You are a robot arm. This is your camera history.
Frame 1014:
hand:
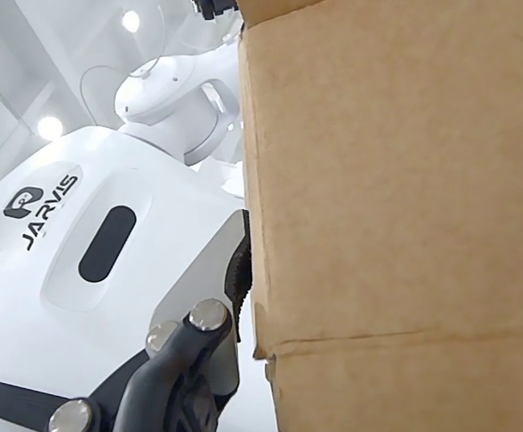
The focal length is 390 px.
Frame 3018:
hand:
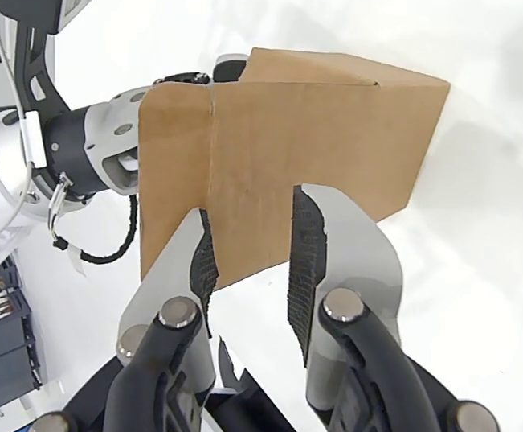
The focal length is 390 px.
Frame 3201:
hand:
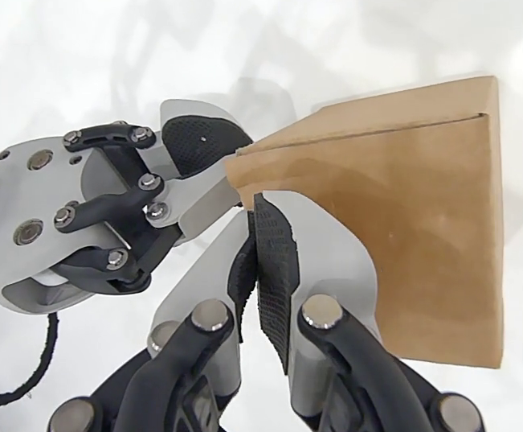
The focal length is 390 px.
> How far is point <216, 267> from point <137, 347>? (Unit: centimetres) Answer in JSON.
{"estimate_cm": 34.8}
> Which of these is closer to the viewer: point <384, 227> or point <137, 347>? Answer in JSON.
{"estimate": "point <384, 227>"}
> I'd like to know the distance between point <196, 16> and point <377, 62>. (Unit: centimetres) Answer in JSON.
{"estimate_cm": 10.5}
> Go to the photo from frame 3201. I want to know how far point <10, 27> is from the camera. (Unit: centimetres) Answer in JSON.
{"estimate_cm": 30.0}
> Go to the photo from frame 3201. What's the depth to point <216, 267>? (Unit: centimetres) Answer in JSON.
{"estimate_cm": 10.3}
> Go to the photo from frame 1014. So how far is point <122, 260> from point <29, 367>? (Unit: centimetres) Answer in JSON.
{"estimate_cm": 9.8}
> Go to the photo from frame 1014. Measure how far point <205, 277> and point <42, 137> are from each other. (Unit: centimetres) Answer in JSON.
{"estimate_cm": 499.0}
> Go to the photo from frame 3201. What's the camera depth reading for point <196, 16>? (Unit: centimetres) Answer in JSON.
{"estimate_cm": 21.6}
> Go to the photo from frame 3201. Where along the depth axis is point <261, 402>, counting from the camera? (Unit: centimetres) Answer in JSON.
{"estimate_cm": 34.3}
